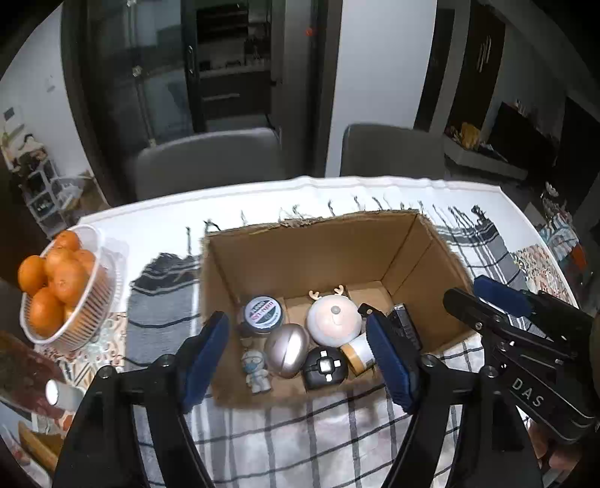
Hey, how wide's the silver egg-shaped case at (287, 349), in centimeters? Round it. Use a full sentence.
The silver egg-shaped case at (287, 349) is approximately 5 centimeters in width.
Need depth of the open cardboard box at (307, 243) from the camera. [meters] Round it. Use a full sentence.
The open cardboard box at (307, 243) lies at roughly 0.24 meters from the camera.
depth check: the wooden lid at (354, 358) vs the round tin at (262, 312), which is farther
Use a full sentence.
From the camera's viewpoint, the farther of the wooden lid at (354, 358) and the round tin at (262, 312) is the round tin.
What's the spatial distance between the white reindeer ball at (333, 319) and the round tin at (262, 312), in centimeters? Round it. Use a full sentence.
The segment joining the white reindeer ball at (333, 319) and the round tin at (262, 312) has a length of 9 centimeters.
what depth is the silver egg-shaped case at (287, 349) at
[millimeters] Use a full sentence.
The range from the camera to the silver egg-shaped case at (287, 349) is 237 millimeters.
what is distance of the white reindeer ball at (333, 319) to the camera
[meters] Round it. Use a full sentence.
The camera is separated from the white reindeer ball at (333, 319) by 0.27 meters.
